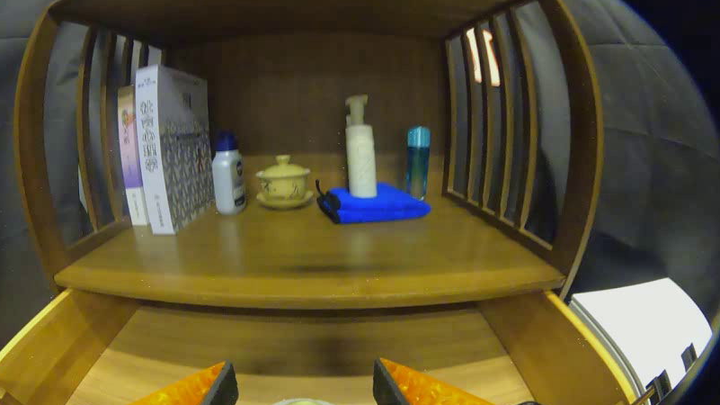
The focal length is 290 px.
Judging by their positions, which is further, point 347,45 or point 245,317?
point 347,45

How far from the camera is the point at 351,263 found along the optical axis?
25.5 cm

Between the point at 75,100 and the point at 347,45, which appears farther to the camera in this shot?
the point at 347,45

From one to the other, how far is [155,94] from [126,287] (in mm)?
243

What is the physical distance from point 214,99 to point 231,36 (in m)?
0.148

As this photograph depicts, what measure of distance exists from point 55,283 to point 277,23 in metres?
0.531

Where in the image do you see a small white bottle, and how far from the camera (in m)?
[228,174], 0.364 m

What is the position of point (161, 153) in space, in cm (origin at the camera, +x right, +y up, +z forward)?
(-21.9, 7.3, 27.6)

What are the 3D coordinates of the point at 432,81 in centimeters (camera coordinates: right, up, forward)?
(14.8, 26.5, 50.7)

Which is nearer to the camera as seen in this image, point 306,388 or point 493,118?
point 306,388

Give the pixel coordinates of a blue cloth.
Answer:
[379,203]

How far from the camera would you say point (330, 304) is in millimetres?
199

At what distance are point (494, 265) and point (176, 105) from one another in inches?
16.46

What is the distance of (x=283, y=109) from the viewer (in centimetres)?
48.3

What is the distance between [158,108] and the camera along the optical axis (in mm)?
262

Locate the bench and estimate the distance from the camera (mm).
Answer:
[307, 265], 246 mm

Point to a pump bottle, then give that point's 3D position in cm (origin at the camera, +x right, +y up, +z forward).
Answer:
(360, 148), at (0.2, 9.2, 43.6)

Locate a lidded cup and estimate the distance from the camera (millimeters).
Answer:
(283, 180), 391 millimeters

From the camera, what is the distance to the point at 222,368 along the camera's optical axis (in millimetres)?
111

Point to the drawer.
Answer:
[57,346]

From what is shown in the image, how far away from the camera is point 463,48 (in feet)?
1.318

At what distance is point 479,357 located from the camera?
262mm

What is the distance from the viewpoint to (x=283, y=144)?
49.8 centimetres
